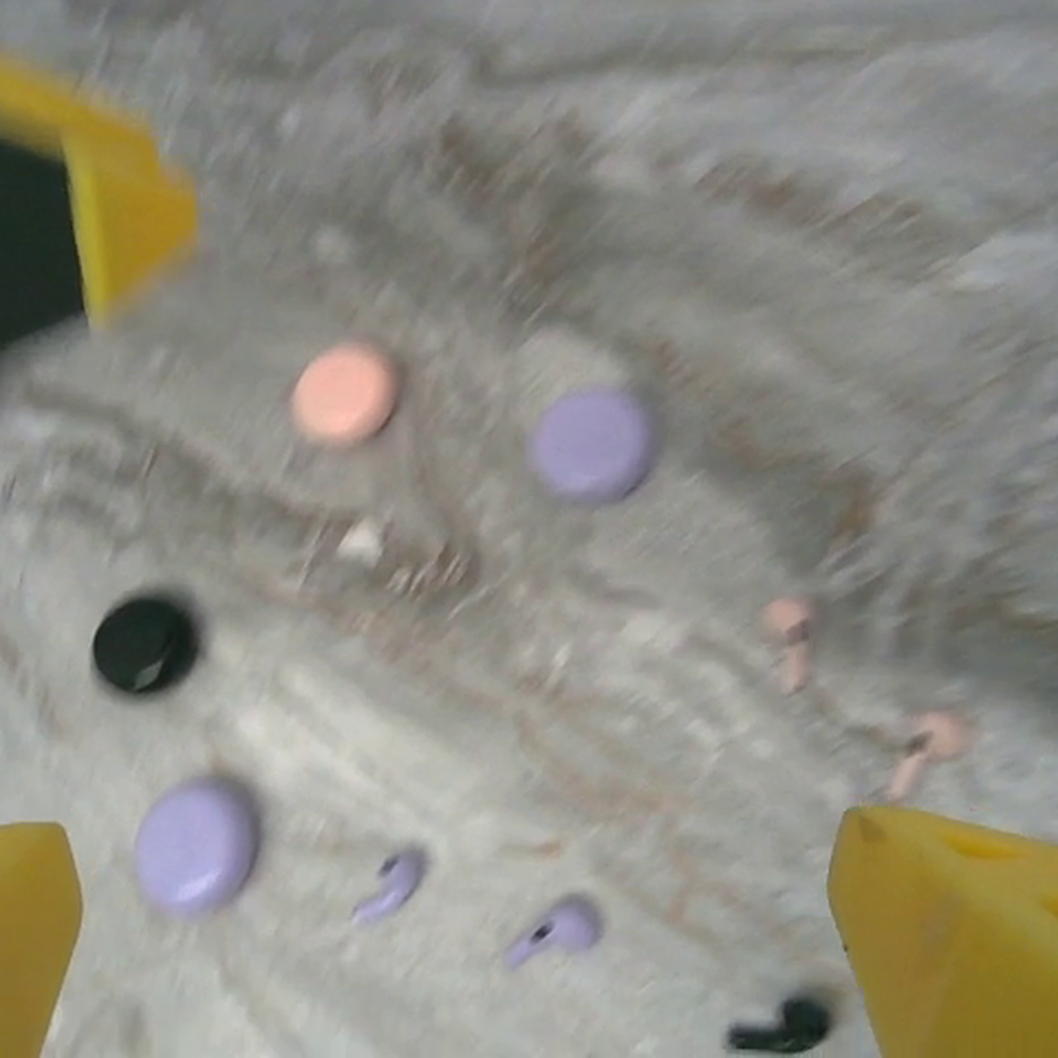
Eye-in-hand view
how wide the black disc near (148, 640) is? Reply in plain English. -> Probably around 4.9 centimeters.
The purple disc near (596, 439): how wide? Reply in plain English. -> Approximately 4.9 centimeters.
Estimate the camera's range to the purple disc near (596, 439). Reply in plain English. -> 34.5 centimeters, roughly.
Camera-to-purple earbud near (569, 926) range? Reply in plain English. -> The purple earbud near (569, 926) sits about 29.2 centimeters away.
